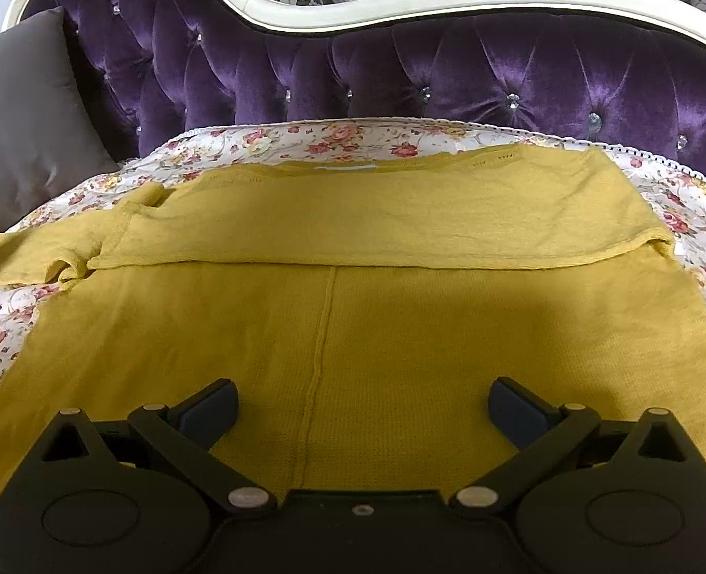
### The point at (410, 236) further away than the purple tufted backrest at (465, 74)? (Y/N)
N.

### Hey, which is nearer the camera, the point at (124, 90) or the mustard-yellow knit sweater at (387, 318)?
The mustard-yellow knit sweater at (387, 318).

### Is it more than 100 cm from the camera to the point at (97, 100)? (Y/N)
N.

